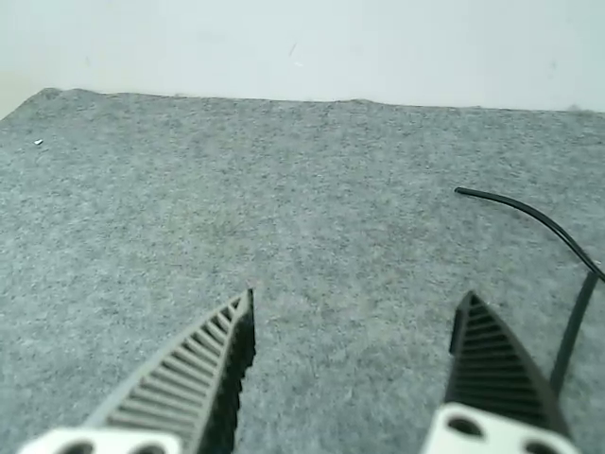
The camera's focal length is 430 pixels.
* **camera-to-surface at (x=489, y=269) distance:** 25.3 cm
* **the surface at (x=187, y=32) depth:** 42.9 cm
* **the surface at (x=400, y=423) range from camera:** 19.9 cm
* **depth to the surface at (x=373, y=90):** 41.6 cm
